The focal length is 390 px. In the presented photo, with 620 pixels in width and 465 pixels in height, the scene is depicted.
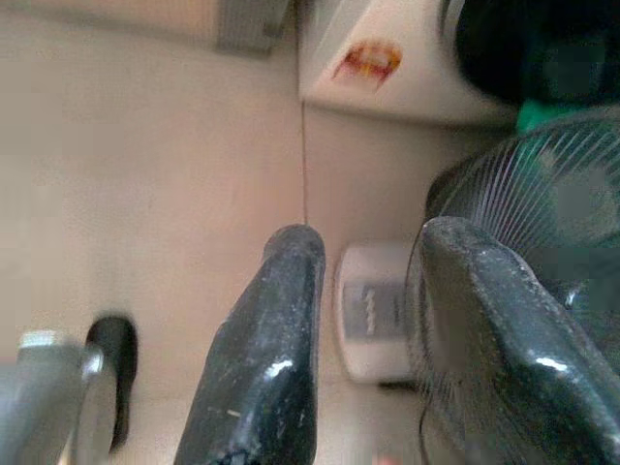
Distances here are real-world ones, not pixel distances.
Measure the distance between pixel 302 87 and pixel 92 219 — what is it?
1.355 feet

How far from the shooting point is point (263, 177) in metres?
0.714

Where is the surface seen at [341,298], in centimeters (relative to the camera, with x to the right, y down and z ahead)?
(5.5, 12.6, 67.9)

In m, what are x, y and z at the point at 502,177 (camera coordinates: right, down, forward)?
(0.172, -0.044, 0.345)

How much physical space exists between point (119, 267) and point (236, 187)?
0.233 metres

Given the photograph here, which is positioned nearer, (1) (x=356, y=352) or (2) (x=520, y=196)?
(2) (x=520, y=196)

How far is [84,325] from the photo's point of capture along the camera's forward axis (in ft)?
1.916

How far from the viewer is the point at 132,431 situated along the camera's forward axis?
22.66 inches

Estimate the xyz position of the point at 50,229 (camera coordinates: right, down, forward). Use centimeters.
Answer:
(-39.8, 0.4, 59.2)

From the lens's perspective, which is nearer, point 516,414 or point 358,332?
point 516,414

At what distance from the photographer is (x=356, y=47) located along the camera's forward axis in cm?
54.4

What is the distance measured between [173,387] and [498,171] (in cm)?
55.1

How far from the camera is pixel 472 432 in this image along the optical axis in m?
0.070

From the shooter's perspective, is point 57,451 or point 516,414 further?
point 57,451

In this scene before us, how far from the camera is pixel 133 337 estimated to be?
23.59 inches

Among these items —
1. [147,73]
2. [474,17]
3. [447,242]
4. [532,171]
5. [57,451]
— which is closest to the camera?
[447,242]

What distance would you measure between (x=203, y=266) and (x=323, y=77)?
369mm

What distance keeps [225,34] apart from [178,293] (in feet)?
1.523

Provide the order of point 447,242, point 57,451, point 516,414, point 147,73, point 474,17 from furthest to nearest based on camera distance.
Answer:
point 147,73, point 474,17, point 57,451, point 447,242, point 516,414

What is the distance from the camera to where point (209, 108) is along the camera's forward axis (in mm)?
705

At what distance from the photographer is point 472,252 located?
7.5 cm

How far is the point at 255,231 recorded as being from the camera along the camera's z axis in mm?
691

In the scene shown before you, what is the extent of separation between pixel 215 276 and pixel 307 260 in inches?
23.83
